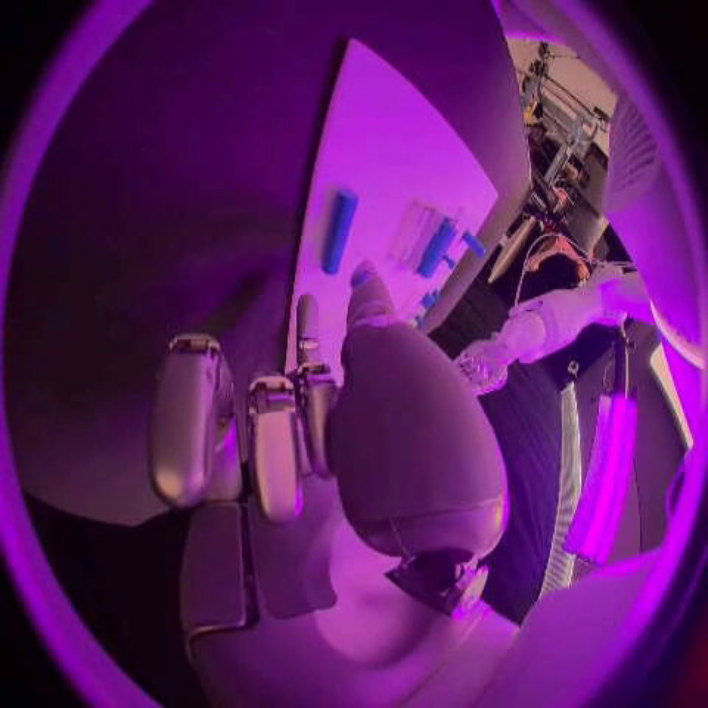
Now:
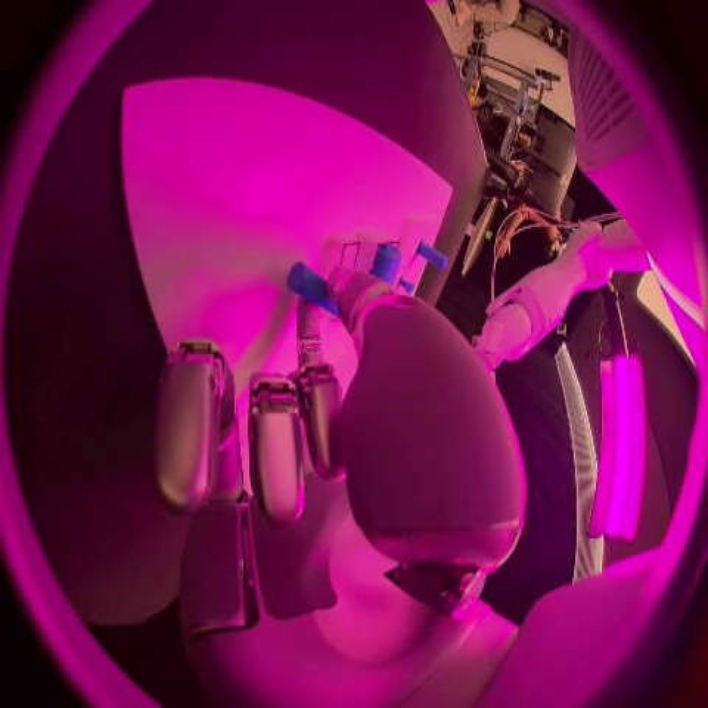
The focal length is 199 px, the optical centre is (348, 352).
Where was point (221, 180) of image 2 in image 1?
[376, 127]
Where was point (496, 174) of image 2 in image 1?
[537, 195]
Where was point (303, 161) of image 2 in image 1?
[416, 138]
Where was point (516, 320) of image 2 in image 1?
[534, 327]
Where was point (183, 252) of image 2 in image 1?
[341, 158]
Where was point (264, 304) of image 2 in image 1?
[366, 224]
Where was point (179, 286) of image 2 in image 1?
[329, 179]
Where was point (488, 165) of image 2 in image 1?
[532, 184]
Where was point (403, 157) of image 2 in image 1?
[470, 157]
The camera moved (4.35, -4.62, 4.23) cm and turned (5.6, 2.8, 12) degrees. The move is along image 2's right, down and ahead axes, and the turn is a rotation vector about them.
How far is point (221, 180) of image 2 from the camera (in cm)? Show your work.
In image 1: (376, 127)
Lens distortion: too large to triangulate
Depth ≈ 6.2 cm
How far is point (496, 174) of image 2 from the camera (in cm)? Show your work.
In image 1: (537, 195)
Lens distortion: too large to triangulate
Depth ≈ 42.7 cm
